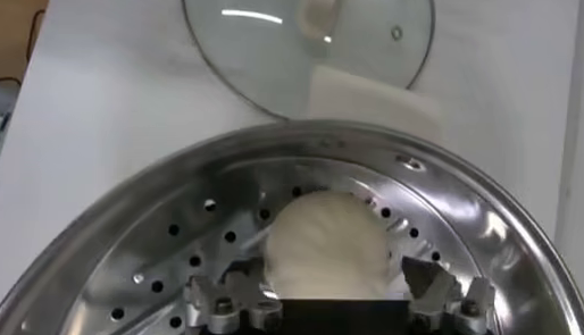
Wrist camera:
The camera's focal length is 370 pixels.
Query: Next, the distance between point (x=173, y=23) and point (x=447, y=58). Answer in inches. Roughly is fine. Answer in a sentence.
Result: The 3D distance between point (x=173, y=23) and point (x=447, y=58) comes to 12 inches.
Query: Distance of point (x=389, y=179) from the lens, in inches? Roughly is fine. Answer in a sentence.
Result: Point (x=389, y=179) has a depth from the camera of 10 inches.
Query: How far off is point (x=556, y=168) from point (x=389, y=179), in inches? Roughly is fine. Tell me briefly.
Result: Straight-line distance, point (x=389, y=179) to point (x=556, y=168): 13 inches.
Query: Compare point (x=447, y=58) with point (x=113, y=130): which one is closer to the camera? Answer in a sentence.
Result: The nearer to the camera, of point (x=447, y=58) and point (x=113, y=130), is point (x=113, y=130).
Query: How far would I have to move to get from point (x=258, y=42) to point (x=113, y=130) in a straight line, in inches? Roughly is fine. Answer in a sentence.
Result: As the crow flies, point (x=258, y=42) to point (x=113, y=130) is 7 inches.
